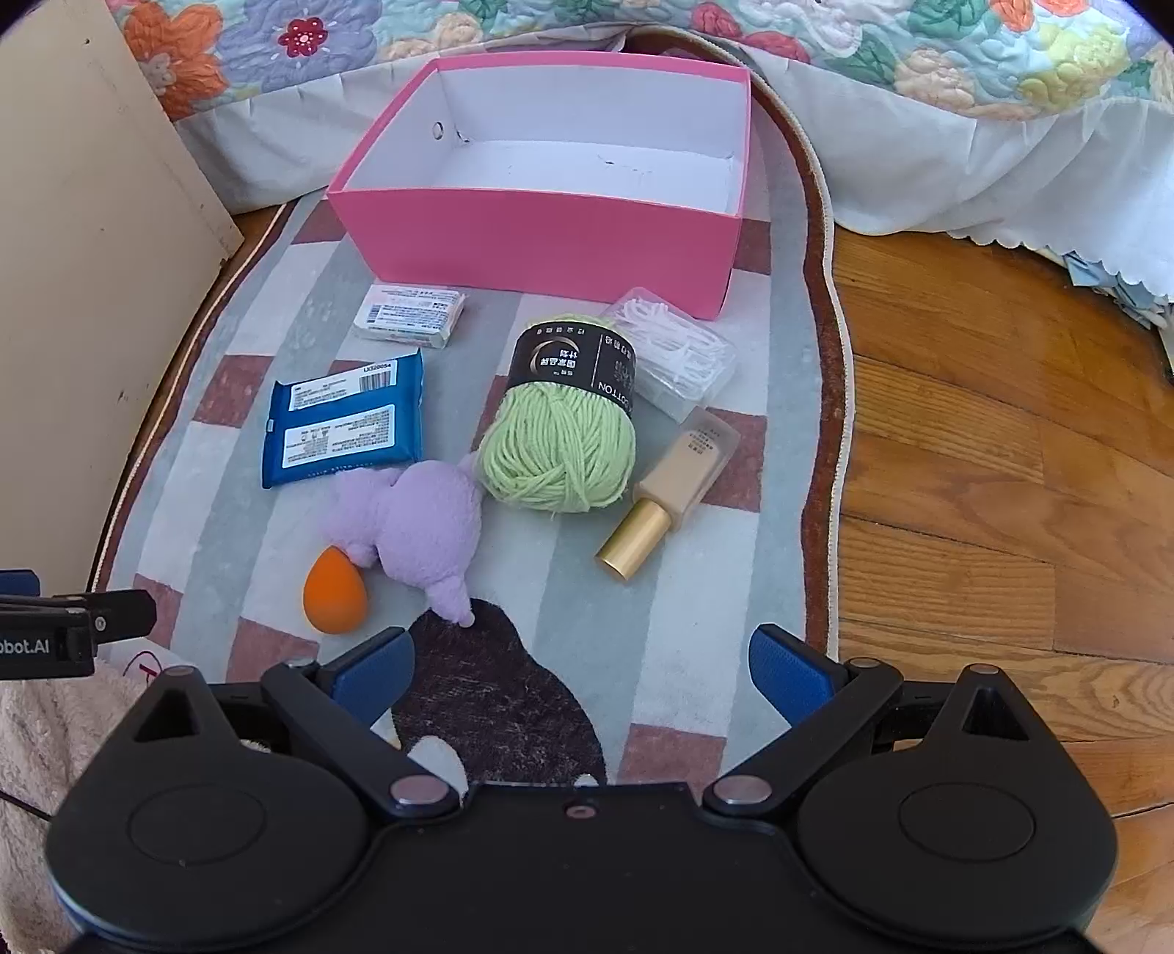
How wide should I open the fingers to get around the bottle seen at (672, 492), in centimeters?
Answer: Approximately 3.1 centimeters.
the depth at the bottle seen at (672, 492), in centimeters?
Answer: Somewhere near 30.0 centimeters.
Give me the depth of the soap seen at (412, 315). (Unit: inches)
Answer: The camera is 14.4 inches from the soap seen at (412, 315).
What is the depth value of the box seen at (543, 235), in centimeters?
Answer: Roughly 32.0 centimeters from the viewpoint.
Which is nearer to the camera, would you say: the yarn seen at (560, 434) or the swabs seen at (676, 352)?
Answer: Closer: the yarn
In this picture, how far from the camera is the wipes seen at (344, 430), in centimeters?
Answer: About 34.0 centimeters.
